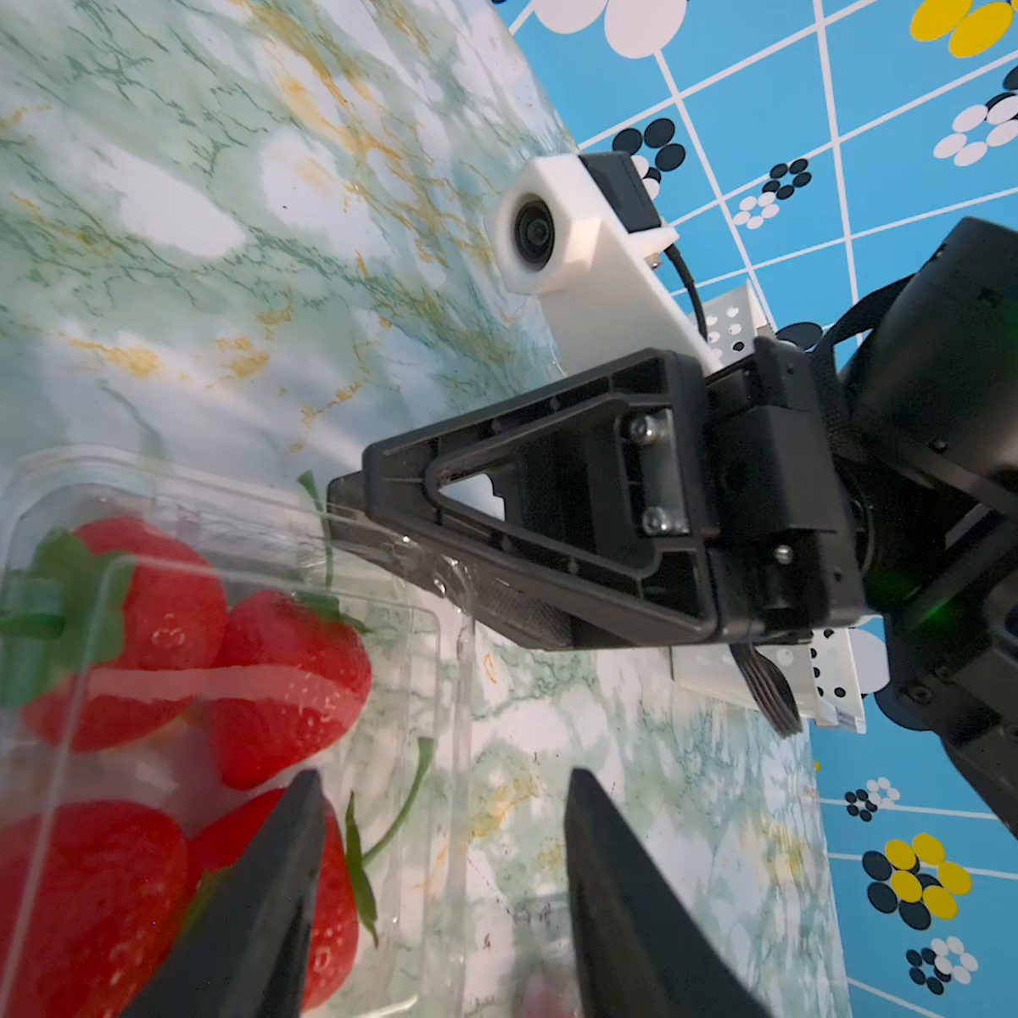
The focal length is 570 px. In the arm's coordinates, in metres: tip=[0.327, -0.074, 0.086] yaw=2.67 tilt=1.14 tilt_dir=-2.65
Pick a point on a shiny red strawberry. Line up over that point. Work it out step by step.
Shiny red strawberry: pixel (262, 736)
Going straight down, the gripper lands at: (235, 780)
Offset right in the image ~ 0.001 m
Offset up in the image ~ 0.009 m
Image right, in the arm's axes = (cos(yaw), sin(yaw)) = (cos(2.67), sin(2.67)) = (-0.891, 0.454)
Image up, in the arm's axes = (-sin(yaw), cos(yaw)) = (-0.454, -0.891)
Move = offset right * image right + offset up * image up = 0.001 * (-0.891, 0.454) + 0.009 * (-0.454, -0.891) = (-0.005, -0.008) m
Goal = tip + move = (0.327, -0.074) + (-0.005, -0.008) = (0.322, -0.082) m
Length of the move = sqrt((-0.005)**2 + (-0.008)**2) = 0.009 m
Lined up before the move (within 0.02 m)? 0.009 < 0.02, so yes
